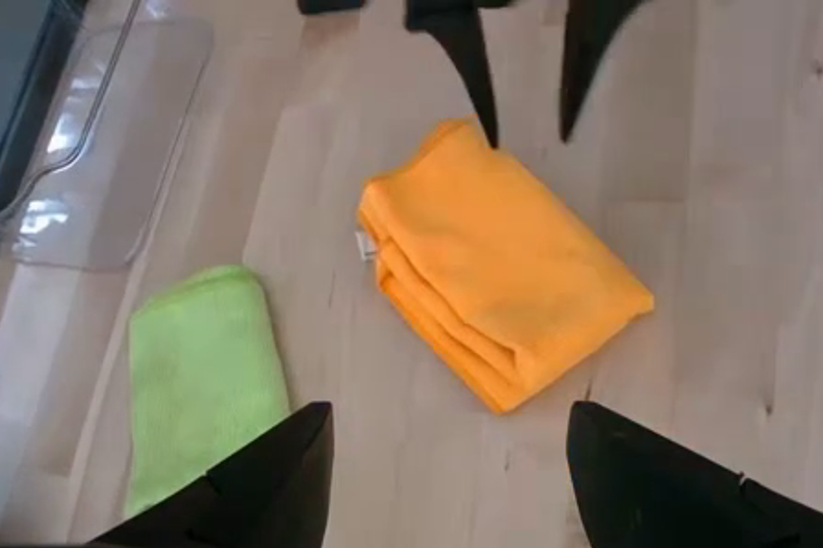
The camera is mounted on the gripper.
between the orange towel located at x=506, y=284 and the green towel located at x=208, y=370 which is further from camera
Use a full sentence.
=> Between the orange towel located at x=506, y=284 and the green towel located at x=208, y=370, the object deeper in the scene is the green towel.
Guess how far the small white tag is from the lens. No need to be exact. Use a full sentence.
=> Along the camera's viewing axis, the small white tag is 39 centimetres out.
The orange towel located at x=506, y=284 — how long is it? No need to be exact. Use a full sentence.
=> The physical length of the orange towel located at x=506, y=284 comes to roughly 16 centimetres.
Not the length, the width: how wide is the orange towel located at x=506, y=284? No need to be exact. Tell me briefly.
=> The orange towel located at x=506, y=284 measures 11 centimetres across.
